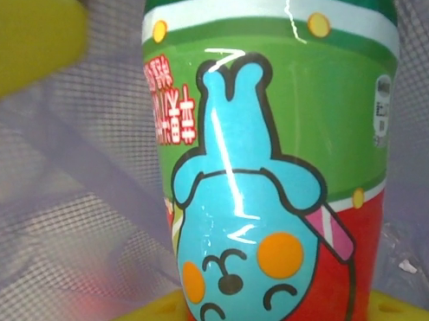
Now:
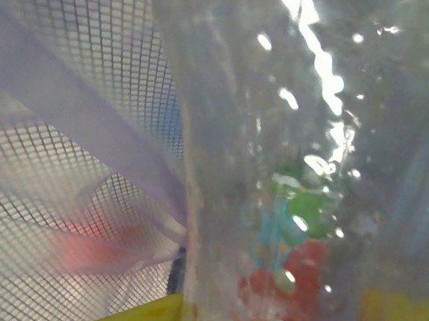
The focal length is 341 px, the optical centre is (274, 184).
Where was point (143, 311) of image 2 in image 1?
on the gripper
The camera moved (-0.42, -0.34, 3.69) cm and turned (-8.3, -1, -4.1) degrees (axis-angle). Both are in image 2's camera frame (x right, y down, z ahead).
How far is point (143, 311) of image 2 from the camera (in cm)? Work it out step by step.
Same point in image 1: it moves with the camera, so can't triangulate
Depth by eye ~ 7.8 cm
